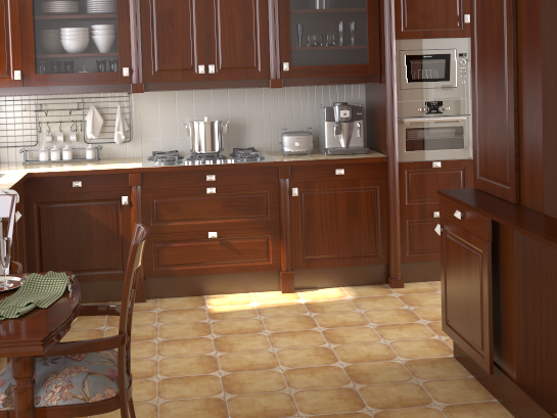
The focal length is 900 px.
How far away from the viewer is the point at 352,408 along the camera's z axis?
3.81 metres

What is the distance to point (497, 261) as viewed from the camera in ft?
12.3

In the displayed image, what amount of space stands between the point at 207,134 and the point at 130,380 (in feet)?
10.0

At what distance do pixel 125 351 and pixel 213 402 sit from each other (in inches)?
54.7

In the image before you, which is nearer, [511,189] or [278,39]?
[511,189]

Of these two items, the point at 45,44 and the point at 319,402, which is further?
the point at 45,44

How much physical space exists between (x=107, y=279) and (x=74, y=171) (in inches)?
27.1

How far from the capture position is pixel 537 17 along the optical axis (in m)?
3.47

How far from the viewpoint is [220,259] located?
18.3ft

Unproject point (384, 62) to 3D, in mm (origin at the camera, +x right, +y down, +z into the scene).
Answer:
(659, -904, 5540)

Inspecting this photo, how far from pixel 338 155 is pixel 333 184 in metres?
0.20

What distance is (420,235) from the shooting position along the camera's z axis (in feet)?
18.8

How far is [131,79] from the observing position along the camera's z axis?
5437mm

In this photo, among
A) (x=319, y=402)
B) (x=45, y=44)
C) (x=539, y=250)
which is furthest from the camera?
(x=45, y=44)

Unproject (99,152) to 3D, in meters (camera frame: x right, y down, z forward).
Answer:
(-1.18, -0.37, 5.94)

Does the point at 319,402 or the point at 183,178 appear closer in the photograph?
the point at 319,402

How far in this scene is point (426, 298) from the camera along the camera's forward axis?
5.40 meters

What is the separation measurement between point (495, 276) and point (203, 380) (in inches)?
54.2

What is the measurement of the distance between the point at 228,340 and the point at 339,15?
214cm

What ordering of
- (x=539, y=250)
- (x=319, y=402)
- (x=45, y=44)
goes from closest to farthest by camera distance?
(x=539, y=250), (x=319, y=402), (x=45, y=44)

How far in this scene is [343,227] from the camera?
18.5 ft

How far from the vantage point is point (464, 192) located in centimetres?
414

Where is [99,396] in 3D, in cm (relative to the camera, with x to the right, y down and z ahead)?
(-49, 51, 257)
